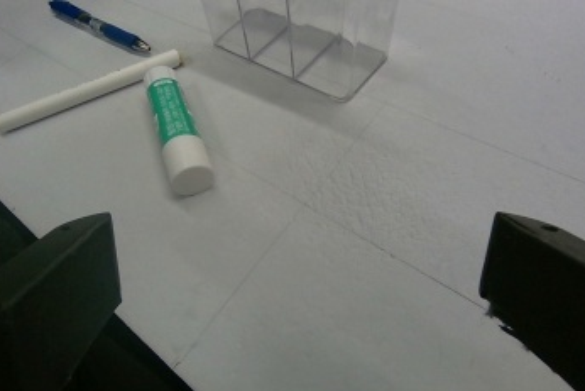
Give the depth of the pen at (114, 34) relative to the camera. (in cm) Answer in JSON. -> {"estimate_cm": 30.9}
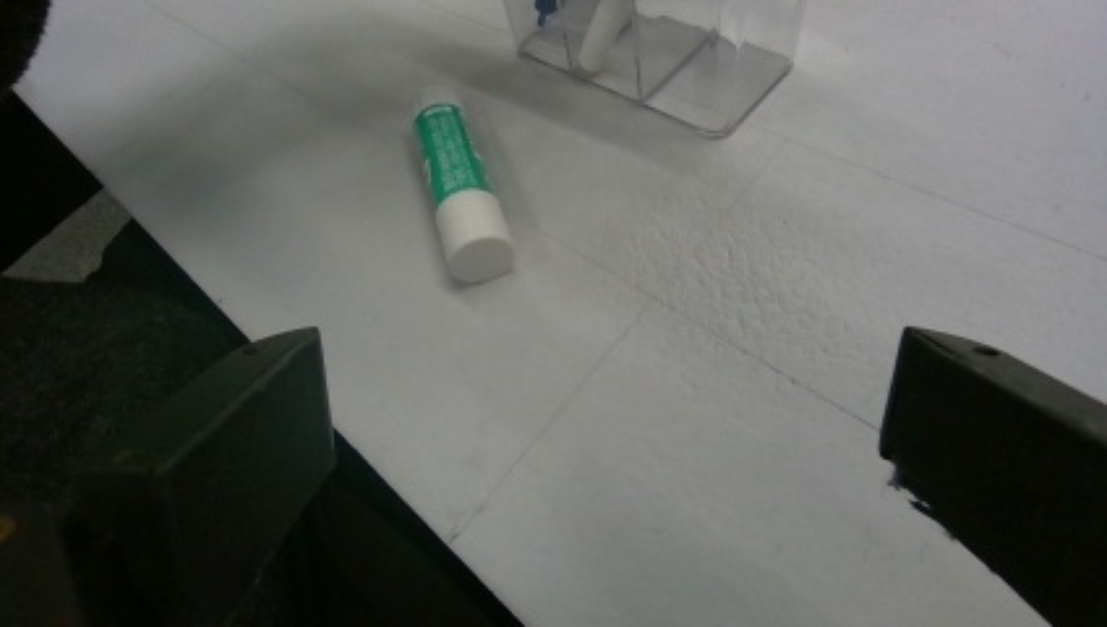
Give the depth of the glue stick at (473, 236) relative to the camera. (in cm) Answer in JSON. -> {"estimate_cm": 20.5}
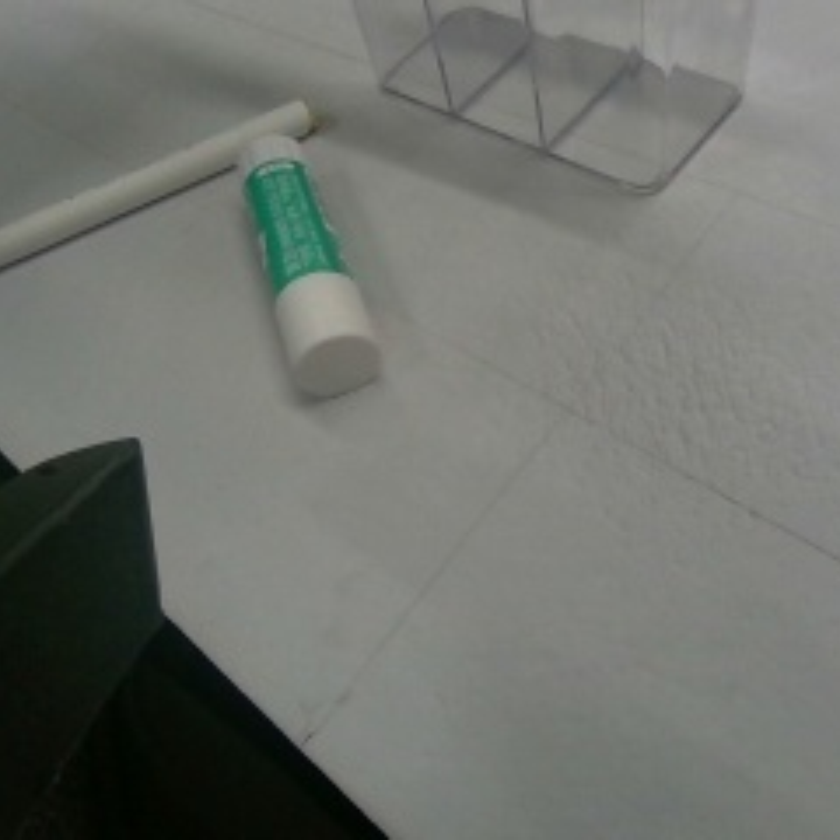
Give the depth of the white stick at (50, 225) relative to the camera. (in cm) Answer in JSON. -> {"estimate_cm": 28.2}
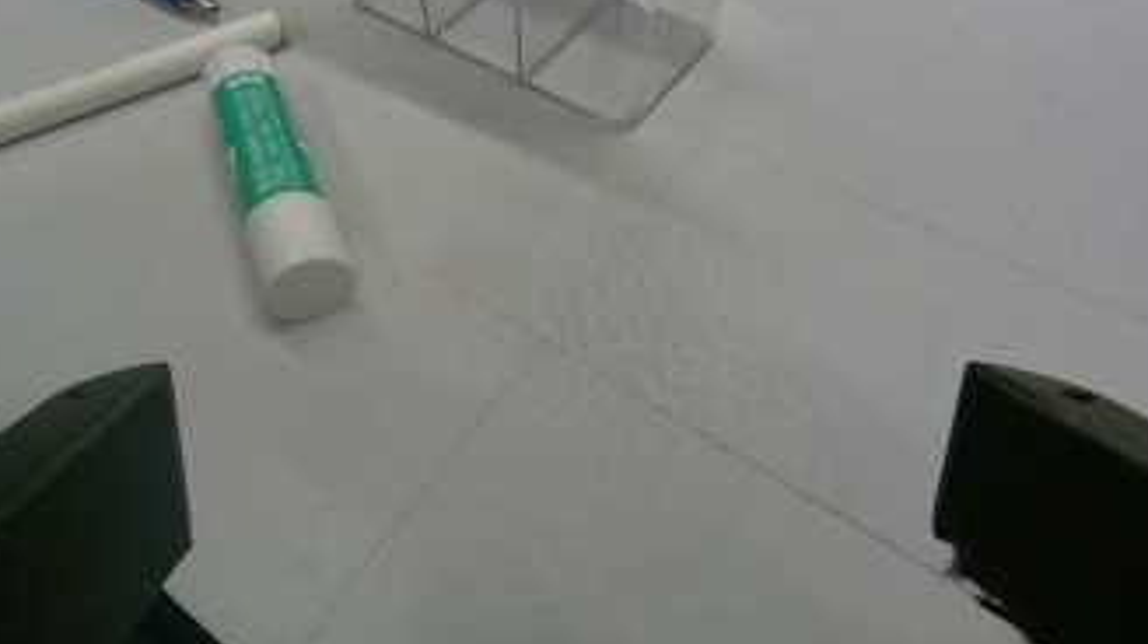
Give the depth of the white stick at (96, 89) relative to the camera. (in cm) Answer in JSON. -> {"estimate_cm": 26.5}
